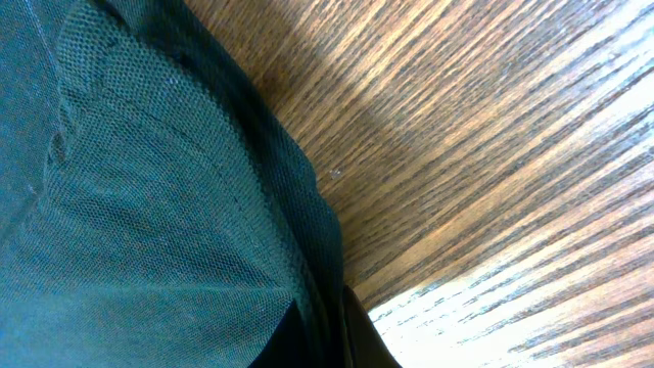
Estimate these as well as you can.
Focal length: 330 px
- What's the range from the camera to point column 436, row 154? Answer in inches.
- 2.8 inches
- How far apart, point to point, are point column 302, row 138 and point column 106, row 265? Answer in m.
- 0.088 metres
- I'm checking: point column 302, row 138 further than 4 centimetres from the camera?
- yes
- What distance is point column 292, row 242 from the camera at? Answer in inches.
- 3.3 inches
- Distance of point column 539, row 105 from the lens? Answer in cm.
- 6.3 centimetres
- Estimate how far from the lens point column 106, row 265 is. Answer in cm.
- 11.4 centimetres
